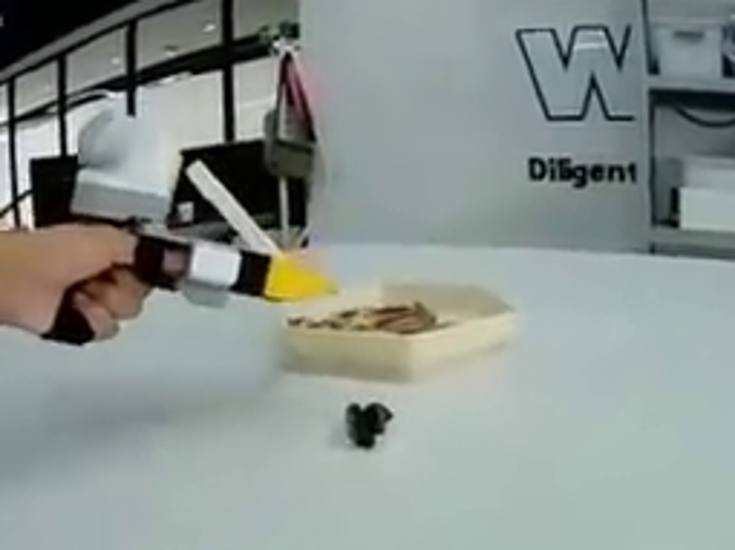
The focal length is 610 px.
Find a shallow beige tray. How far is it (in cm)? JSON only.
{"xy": [358, 349], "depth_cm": 44.7}
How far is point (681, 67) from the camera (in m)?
1.798
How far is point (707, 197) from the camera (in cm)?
191.9
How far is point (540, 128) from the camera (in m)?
2.547
